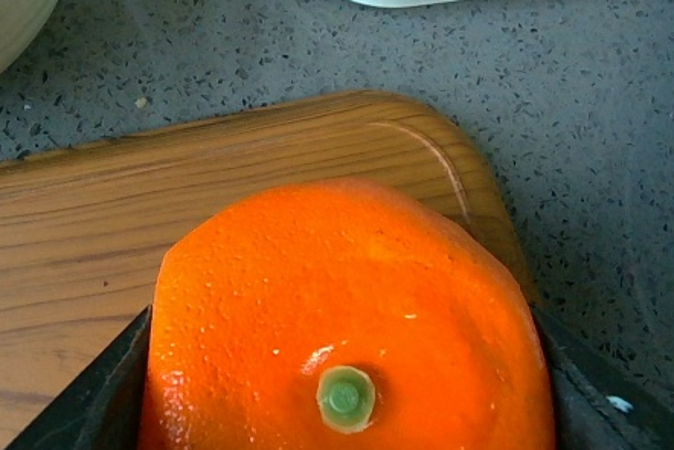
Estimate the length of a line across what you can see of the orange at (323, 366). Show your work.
True size ≈ 5.2 cm
Endpoints: (148, 366), (545, 366)
Size in the image = 545 - 148 = 397 px
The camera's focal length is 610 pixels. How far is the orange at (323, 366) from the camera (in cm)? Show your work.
Distance = focal length · true size / size in the image = 610 · 5.2 / 397 = 8.0 cm
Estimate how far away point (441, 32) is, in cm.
17.7
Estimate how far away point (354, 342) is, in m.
0.078
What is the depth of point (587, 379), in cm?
7.8
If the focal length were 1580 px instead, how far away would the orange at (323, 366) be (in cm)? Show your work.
Distance = focal length · true size / size in the image = 1580 · 5.2 / 397 = 20.7 cm
